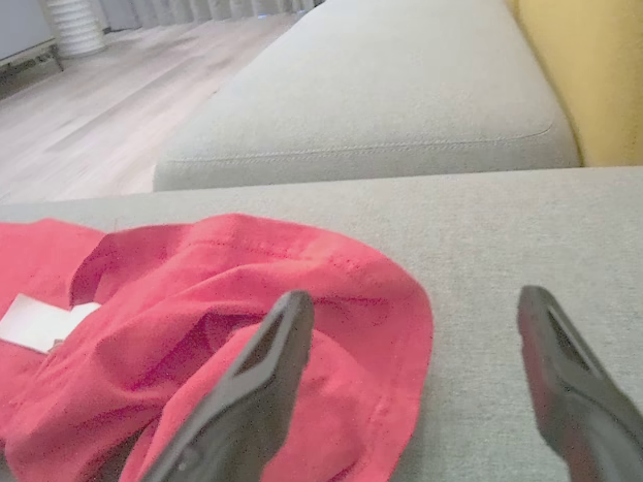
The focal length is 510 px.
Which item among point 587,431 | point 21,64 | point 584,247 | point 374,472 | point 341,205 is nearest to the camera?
point 587,431

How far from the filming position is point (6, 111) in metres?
2.51

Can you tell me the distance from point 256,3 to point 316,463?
395.1 centimetres

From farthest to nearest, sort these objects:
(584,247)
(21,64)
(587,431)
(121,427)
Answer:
(21,64), (584,247), (121,427), (587,431)

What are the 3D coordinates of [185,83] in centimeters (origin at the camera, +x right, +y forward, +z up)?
(-59.6, 243.4, 70.4)

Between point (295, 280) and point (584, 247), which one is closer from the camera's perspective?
point (295, 280)

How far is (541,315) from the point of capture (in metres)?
0.09

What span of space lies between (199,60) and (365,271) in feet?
9.29

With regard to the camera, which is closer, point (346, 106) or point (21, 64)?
point (346, 106)

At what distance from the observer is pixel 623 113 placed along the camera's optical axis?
1.651 feet

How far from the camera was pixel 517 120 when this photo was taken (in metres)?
0.60

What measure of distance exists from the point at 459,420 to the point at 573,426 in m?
0.16

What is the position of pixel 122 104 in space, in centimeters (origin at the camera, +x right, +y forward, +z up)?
(-80.8, 227.9, 56.0)

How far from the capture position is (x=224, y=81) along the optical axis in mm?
2366

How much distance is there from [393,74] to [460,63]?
0.377 feet

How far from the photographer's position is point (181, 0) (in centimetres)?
384.4

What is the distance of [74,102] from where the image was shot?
242.7 cm

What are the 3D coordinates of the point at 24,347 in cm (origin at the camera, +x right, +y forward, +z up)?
(-14.9, 28.1, -5.5)

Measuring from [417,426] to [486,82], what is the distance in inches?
23.00

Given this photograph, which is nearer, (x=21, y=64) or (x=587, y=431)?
(x=587, y=431)

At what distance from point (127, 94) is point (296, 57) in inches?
68.11

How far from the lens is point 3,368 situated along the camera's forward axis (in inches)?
10.85

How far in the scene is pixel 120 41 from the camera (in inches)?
143.59
